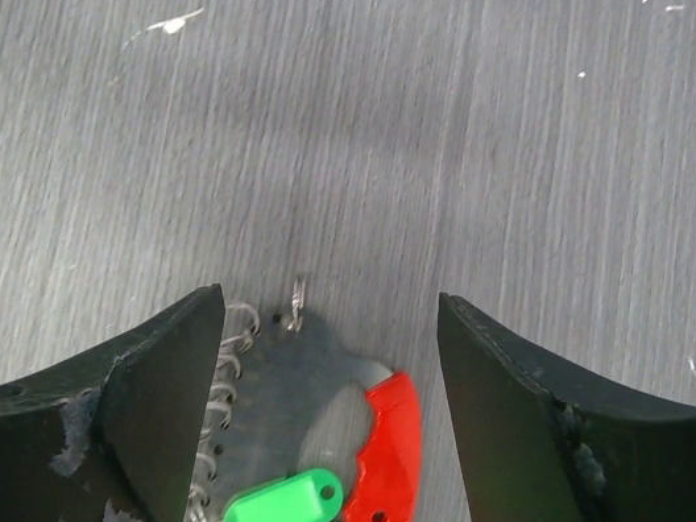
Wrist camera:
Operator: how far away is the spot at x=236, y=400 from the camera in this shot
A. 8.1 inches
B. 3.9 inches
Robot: A
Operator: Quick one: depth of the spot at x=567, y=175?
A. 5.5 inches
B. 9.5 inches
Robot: B
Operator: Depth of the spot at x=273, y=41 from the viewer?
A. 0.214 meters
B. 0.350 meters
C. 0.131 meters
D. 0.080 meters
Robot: A
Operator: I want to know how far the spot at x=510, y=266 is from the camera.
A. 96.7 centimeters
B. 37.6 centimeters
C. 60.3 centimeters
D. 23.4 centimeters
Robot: D
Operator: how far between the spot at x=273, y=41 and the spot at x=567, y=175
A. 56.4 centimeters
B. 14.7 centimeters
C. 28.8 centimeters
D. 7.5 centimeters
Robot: B
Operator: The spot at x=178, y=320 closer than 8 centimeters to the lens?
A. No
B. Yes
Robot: A
